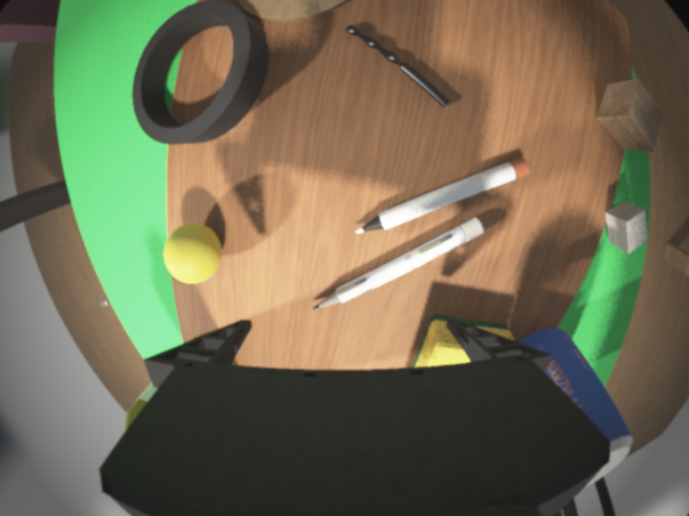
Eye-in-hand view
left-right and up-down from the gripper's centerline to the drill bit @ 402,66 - 26 mm right, then 137 mm up
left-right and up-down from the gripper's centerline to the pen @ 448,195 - 50 mm right, then 68 mm up
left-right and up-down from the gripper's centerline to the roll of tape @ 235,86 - 59 mm left, then 128 mm up
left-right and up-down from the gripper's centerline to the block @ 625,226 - 170 mm right, then 67 mm up
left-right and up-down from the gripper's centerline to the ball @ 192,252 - 93 mm left, then 37 mm up
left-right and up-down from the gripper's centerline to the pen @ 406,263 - 31 mm right, then 30 mm up
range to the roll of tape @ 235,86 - 106 mm
